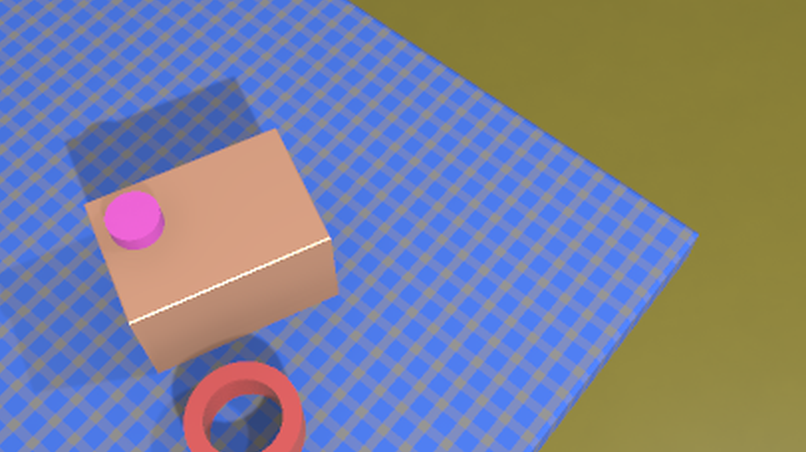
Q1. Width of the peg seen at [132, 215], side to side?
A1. approximately 0.9 inches

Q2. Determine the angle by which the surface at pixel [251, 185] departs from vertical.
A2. approximately 90 degrees

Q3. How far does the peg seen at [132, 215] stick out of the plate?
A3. approximately 0.3 inches

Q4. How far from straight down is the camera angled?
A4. approximately 27 degrees

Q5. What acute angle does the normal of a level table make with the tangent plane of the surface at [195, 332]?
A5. approximately 0 degrees

